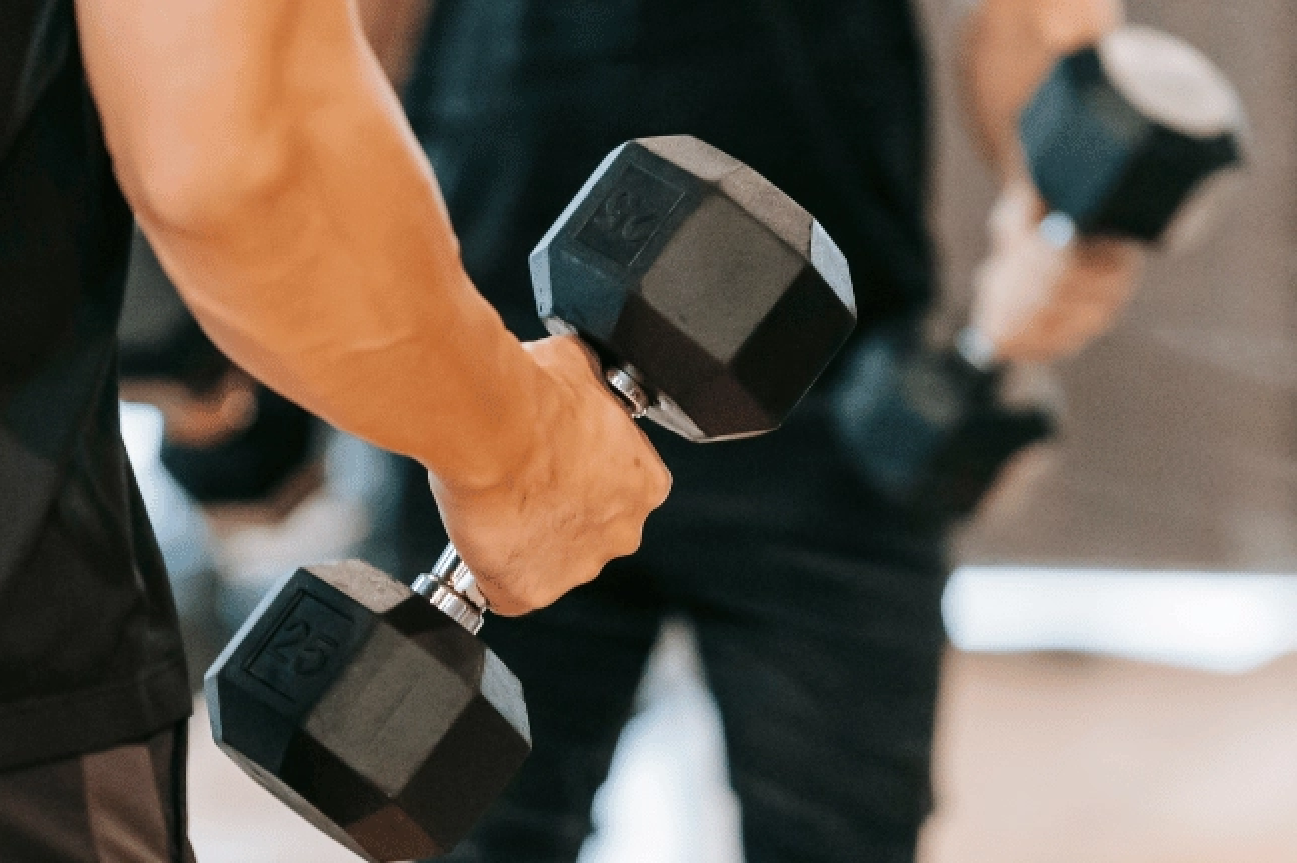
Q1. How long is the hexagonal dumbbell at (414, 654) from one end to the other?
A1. That's around 28.6 centimeters.

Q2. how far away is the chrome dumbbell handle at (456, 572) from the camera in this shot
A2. 102.1 centimeters from the camera.

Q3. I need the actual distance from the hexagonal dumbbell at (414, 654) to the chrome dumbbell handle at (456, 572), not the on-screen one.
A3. ~5.6 centimeters

